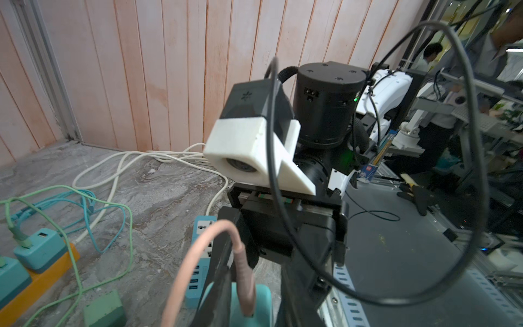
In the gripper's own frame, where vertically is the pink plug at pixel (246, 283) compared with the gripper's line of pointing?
down 7 millimetres
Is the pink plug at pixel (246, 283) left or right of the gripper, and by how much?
left 6 millimetres
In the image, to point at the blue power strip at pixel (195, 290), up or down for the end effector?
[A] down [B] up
[A] down
